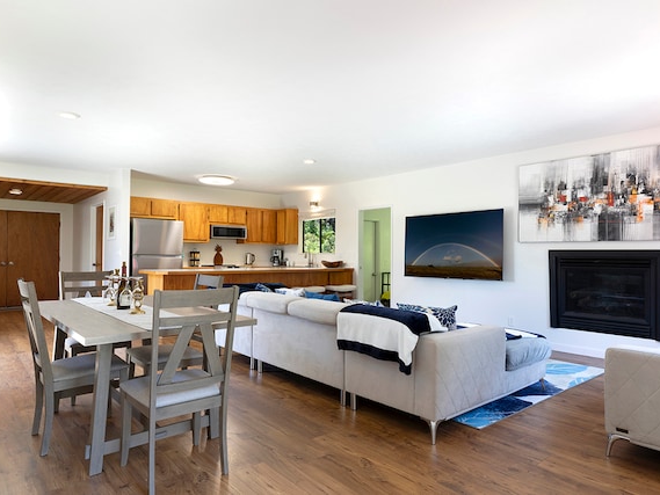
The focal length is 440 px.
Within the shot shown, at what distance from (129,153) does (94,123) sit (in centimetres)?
135

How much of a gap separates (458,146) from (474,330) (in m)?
2.91

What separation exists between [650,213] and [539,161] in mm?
1324

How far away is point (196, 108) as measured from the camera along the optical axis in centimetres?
398

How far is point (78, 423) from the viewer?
304cm

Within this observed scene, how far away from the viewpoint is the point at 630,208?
461cm

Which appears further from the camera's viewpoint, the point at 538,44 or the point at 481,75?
the point at 481,75

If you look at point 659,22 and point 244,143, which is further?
point 244,143

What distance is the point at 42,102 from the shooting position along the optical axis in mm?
3863

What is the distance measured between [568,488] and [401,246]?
496cm

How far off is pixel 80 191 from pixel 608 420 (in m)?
8.07

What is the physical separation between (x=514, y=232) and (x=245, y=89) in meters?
3.81

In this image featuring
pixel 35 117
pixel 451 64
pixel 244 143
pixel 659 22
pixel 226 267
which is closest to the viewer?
pixel 659 22

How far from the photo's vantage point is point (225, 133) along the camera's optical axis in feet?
15.8

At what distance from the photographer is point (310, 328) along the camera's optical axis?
3697 mm

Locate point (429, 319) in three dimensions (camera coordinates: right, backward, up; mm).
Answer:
(655, -2893, -471)

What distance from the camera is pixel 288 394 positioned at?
3655 millimetres

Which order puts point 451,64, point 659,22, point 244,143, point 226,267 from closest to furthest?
point 659,22, point 451,64, point 244,143, point 226,267

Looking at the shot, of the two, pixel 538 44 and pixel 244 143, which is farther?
pixel 244 143

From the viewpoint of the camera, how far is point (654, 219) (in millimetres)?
4448

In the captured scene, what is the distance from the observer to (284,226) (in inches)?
363

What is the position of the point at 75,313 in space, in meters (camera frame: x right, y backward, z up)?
(-1.63, -2.90, -0.43)

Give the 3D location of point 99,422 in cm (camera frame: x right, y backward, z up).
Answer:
(-121, -237, -92)
